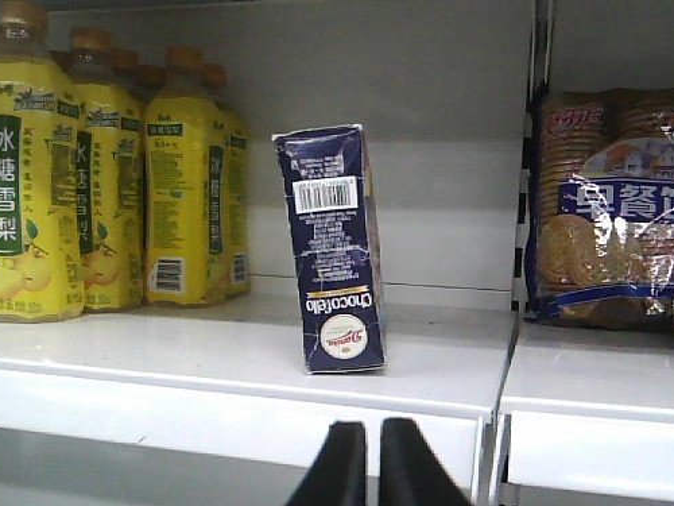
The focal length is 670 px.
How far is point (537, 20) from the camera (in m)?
0.569
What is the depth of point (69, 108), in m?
0.466
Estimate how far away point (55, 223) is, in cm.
46.0
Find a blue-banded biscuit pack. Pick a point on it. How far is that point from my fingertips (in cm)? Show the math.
Where the fingertips would meet: at (369, 469), depth ~ 12.0 cm
Blue-banded biscuit pack: at (322, 161), depth ~ 32.0 cm
Ahead = object depth - fingertip depth = 32.0 - 12.0 = 20.0 cm
Right of the fingertips ~ -2.2 cm
Down from the fingertips ~ -9.8 cm
Total distance = sqrt(ahead**2 + right**2 + down**2) = sqrt(20.0**2 + (-2.2)**2 + (-9.8)**2) = 22.4 cm
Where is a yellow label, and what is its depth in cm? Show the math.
Position in the image: (23, 100)
Edges: (22, 61), (29, 320)
Span in pixels = sqrt((29 - 22)**2 + (320 - 61)**2) = 259 px
Actual span ~ 17.0 cm
Distance = focal length * actual span / span in pixels = 670 * 17.0 / 259 = 44.0 cm
